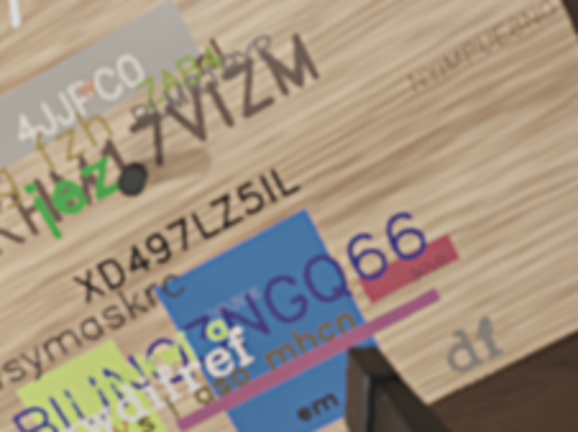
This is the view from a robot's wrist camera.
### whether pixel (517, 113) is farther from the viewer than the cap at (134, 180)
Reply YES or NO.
YES

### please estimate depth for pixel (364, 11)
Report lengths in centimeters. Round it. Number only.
39

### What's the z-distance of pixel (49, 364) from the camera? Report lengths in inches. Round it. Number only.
16

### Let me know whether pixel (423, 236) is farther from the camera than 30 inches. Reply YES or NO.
NO

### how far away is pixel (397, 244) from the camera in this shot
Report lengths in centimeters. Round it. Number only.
42

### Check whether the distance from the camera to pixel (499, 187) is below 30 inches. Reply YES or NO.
YES

